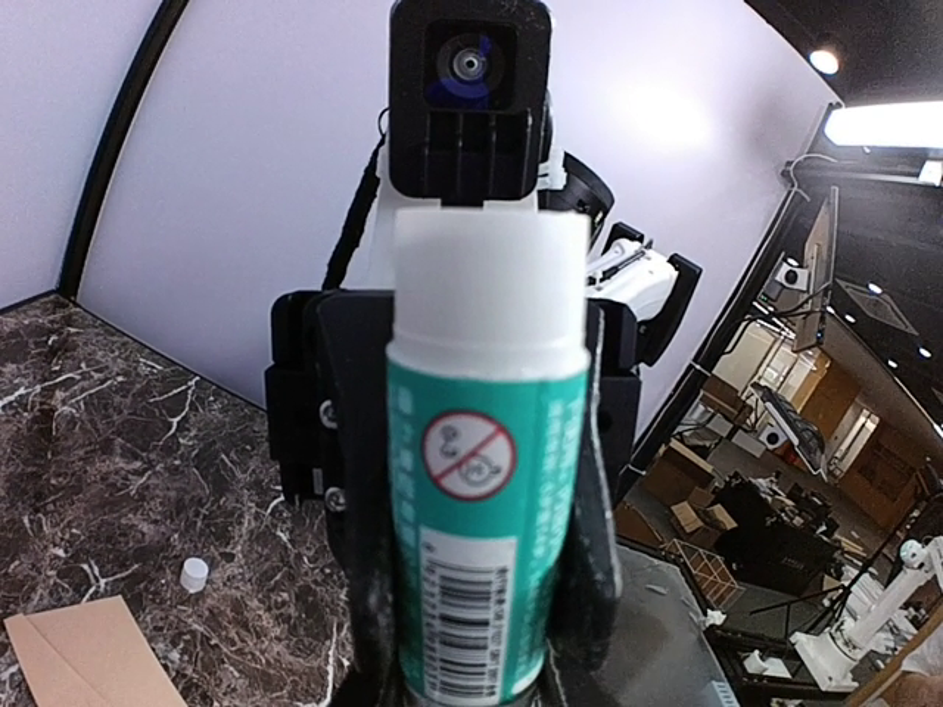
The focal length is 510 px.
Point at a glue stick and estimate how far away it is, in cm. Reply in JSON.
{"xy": [486, 354], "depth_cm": 4.9}
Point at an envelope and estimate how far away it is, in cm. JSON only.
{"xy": [86, 656], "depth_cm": 25.8}
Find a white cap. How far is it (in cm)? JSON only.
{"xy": [195, 573], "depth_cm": 37.6}
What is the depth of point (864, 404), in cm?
408.0
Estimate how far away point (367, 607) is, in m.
0.05
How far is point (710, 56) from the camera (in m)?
0.61
